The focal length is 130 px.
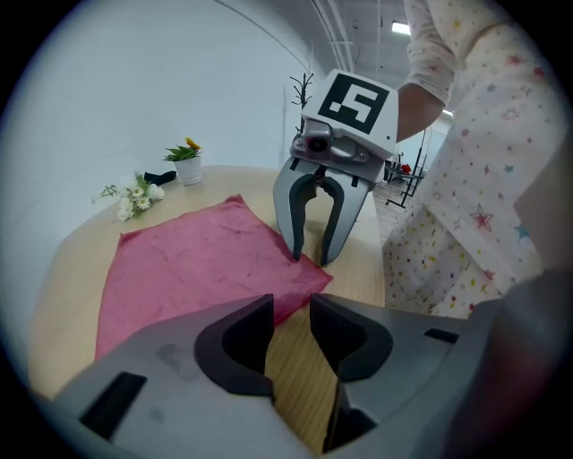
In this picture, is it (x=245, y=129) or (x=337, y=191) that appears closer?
(x=337, y=191)

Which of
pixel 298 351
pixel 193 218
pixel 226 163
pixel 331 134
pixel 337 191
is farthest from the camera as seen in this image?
pixel 226 163

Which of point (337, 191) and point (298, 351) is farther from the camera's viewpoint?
point (337, 191)

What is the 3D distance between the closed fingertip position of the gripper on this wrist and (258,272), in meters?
0.053

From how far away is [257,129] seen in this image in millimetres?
1074

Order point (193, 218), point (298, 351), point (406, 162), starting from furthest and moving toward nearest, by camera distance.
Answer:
point (406, 162) > point (193, 218) > point (298, 351)

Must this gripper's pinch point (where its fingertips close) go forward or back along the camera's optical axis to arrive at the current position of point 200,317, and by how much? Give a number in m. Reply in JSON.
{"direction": "back", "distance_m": 0.057}

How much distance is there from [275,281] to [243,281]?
0.034 m

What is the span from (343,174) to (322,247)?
0.077m

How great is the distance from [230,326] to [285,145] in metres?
1.858

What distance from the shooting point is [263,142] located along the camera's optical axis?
47.76 inches

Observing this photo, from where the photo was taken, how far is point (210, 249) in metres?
0.171

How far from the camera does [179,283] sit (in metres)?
0.123

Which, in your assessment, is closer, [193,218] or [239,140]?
[193,218]

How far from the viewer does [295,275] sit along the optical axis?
14.0cm

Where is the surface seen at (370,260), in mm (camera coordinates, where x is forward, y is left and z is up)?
(158, -106, -40)

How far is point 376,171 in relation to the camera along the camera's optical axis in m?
0.113

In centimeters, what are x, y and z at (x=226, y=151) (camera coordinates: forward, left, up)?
(88.7, 47.2, 58.6)

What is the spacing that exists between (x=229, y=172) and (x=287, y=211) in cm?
55.2

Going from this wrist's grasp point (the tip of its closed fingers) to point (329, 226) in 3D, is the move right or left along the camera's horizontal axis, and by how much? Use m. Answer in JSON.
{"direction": "right", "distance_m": 0.032}

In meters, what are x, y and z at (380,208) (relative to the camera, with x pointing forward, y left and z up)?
(2.145, -1.643, 0.377)

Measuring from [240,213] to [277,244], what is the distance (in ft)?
0.371

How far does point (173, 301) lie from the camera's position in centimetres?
10.5

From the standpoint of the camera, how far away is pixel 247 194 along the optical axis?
0.339 meters

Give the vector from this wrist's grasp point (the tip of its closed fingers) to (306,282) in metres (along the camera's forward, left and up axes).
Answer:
(0.023, -0.011, -0.002)

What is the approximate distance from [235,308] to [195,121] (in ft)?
3.379

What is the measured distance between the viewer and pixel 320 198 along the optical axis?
0.320 m
